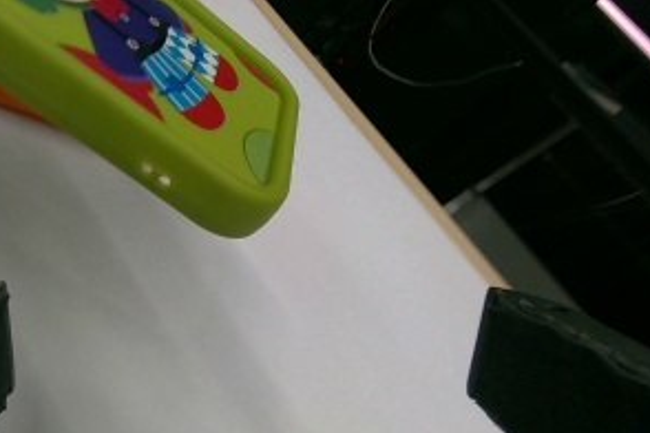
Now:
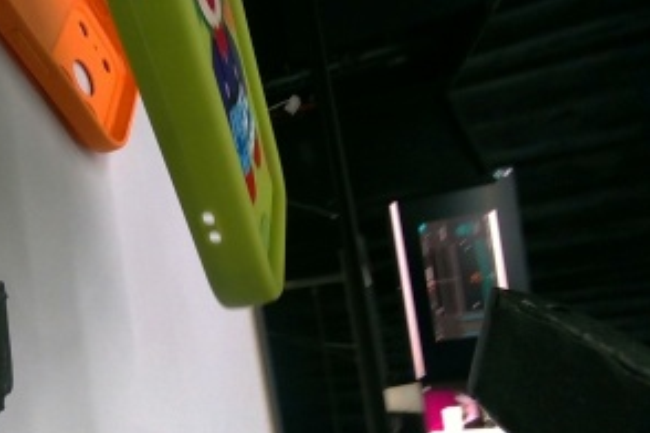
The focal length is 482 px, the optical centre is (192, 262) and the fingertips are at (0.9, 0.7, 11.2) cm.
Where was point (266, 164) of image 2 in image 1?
[256, 80]
